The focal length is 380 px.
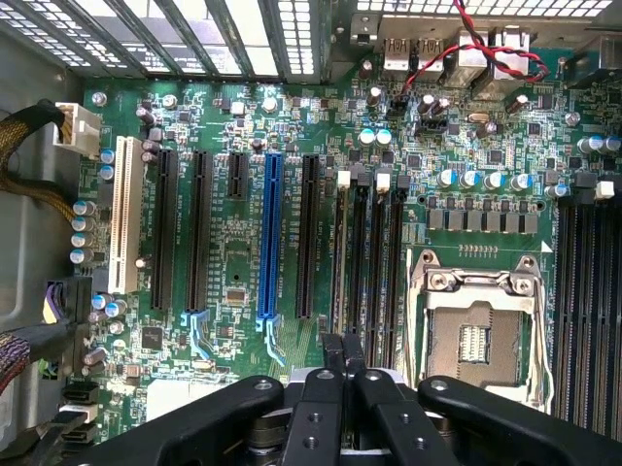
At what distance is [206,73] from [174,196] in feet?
0.234

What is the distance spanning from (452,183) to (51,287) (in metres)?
0.219

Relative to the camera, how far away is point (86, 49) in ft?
0.618

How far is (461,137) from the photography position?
8.43 inches

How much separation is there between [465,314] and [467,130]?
4.04 inches

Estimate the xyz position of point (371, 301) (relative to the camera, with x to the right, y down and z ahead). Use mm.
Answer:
(34, 35, 212)

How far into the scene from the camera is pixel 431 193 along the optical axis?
21.4cm

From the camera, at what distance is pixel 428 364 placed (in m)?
0.210

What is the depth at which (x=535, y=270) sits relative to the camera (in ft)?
0.692

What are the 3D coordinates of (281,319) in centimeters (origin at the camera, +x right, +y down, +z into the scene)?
(-1.6, 4.7, 21.6)

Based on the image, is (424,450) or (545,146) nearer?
(424,450)

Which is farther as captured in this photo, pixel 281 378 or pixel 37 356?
pixel 281 378

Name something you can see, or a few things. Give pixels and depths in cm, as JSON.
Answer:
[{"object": "green motherboard", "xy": [233, 263], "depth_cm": 21.8}]

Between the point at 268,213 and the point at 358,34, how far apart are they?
0.335 feet

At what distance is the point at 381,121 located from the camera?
0.216m

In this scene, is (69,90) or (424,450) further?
(69,90)

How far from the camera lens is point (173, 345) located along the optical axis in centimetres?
21.8

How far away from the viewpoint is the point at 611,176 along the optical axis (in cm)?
20.8
